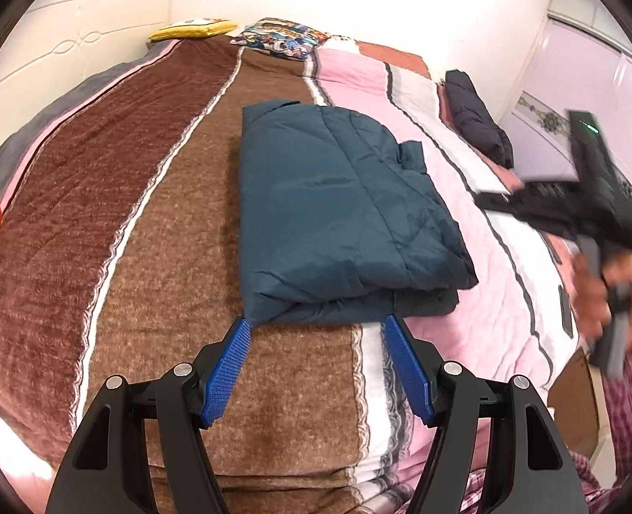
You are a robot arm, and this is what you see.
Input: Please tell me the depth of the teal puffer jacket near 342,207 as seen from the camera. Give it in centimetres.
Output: 23.2cm.
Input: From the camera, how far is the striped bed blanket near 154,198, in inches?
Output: 12.0in.
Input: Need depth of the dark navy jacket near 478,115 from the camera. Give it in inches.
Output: 38.6in.
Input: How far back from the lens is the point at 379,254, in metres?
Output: 0.217m.
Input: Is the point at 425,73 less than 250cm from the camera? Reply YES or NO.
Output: YES.
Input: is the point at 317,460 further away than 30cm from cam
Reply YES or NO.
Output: NO.
